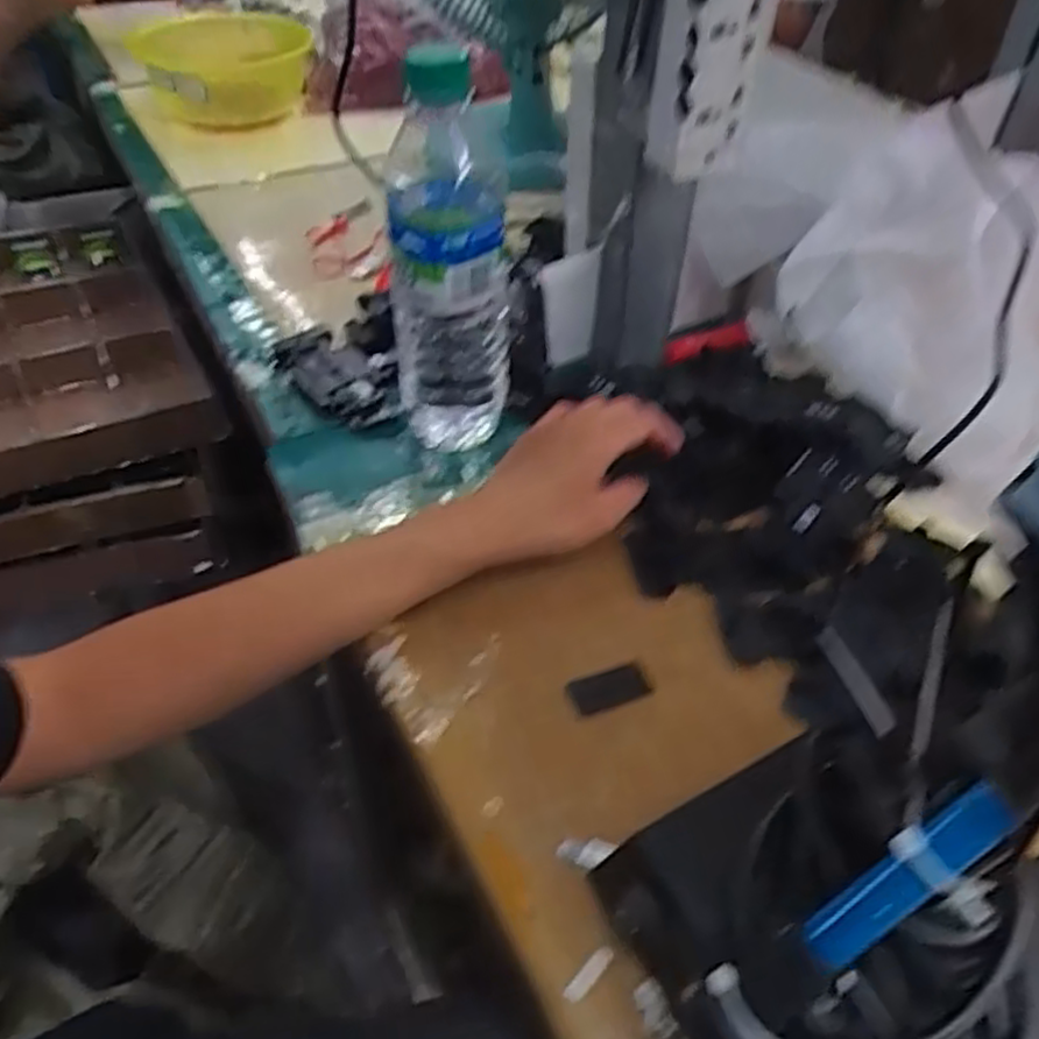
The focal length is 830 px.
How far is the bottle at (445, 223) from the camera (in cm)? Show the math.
Opposite edges: (440, 42), (452, 452)
True span ≈ 23.3 cm
Span in pixels = √((452 − 440)² + (452 − 42)²) = 410 px
Depth = focal length × true span / span in pixels = 830 × 23.3 / 410 = 47.2 cm
